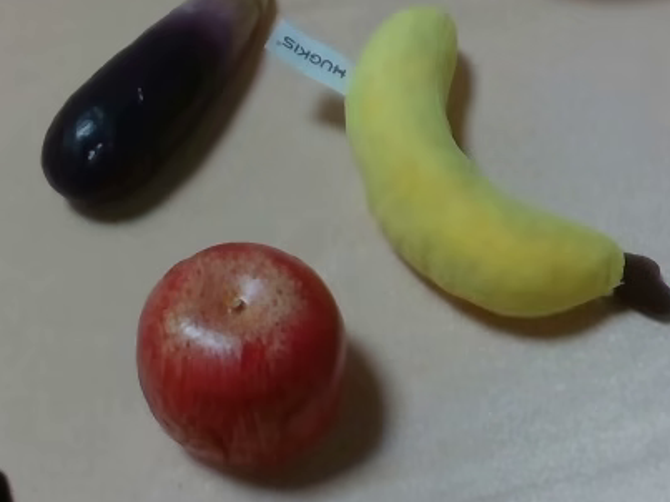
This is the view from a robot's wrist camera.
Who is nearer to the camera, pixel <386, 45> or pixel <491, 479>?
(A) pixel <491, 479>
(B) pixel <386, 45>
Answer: A
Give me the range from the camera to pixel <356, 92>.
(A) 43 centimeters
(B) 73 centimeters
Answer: A
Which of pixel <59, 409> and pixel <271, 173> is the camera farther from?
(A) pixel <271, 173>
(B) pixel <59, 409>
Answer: A
